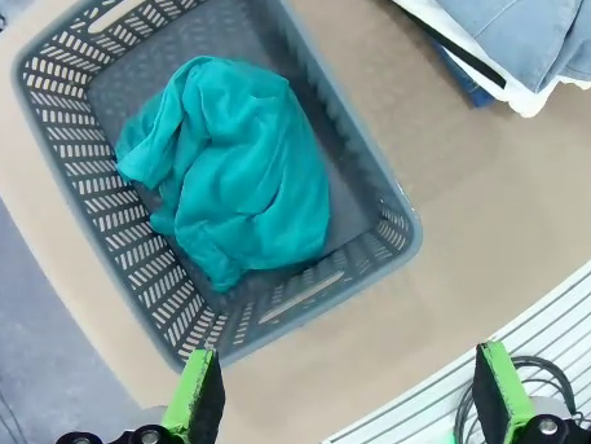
depth from camera for the basket near (82, 38)
Reply in plain English.

Roughly 36.0 centimeters from the viewpoint.

